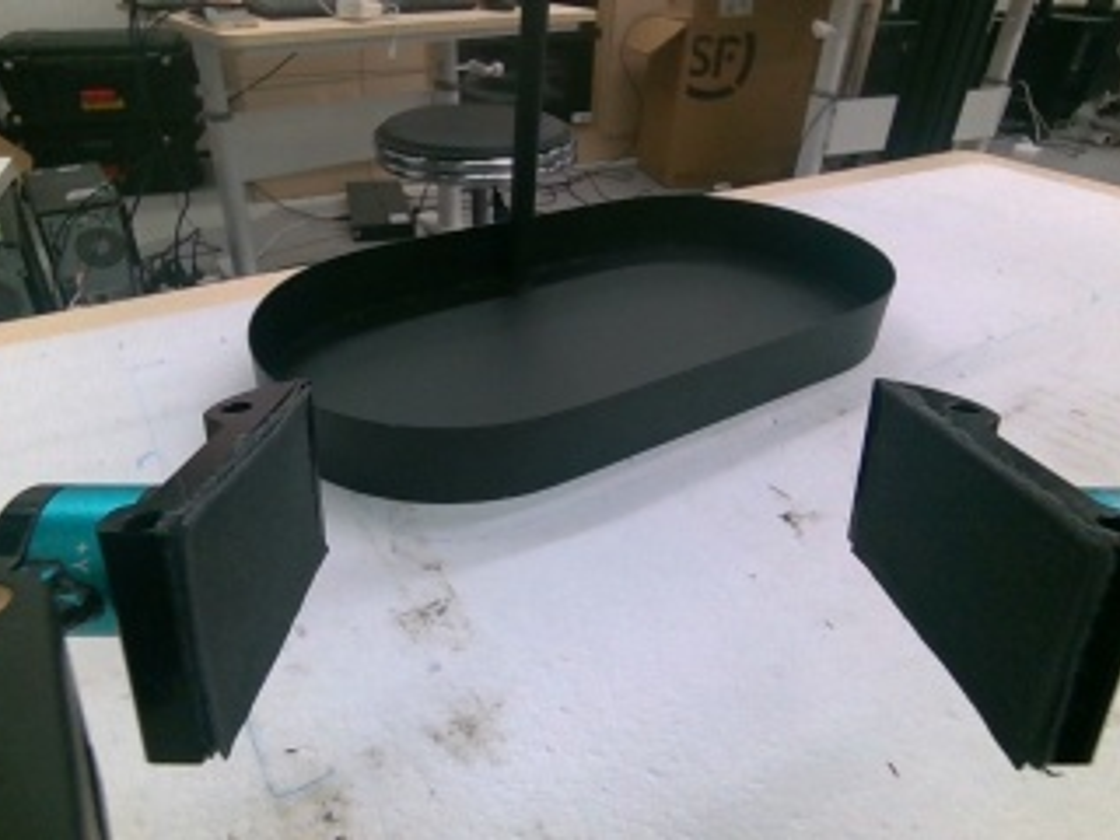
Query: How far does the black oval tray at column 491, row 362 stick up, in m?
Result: 0.037 metres
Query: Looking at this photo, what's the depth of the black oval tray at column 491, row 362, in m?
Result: 0.334 metres
